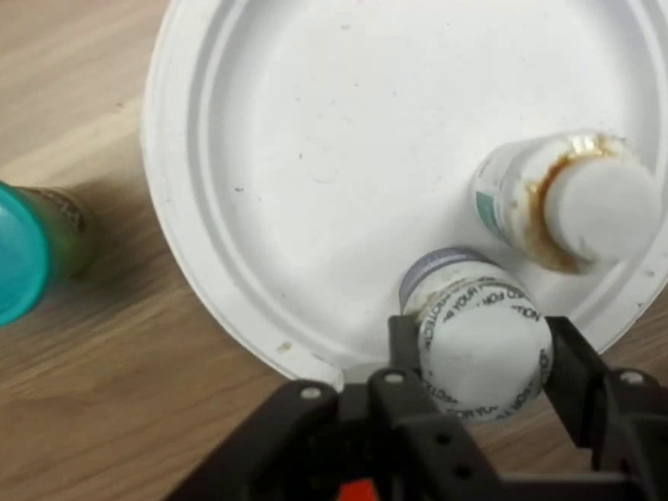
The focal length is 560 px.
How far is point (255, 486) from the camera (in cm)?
9.1
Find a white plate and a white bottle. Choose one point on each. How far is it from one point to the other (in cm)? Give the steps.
White plate: at (332, 104), depth ~ 21.9 cm
White bottle: at (567, 191), depth ~ 13.8 cm
Difference across the image ~ 8.0 cm
Depth difference = 21.9 - 13.8 = 8.1 cm
Total distance = sqrt(difference across the image**2 + depth difference**2) = sqrt(8.0**2 + 8.1**2) = 11.4 cm
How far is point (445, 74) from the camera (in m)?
0.219
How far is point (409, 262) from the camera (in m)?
0.235
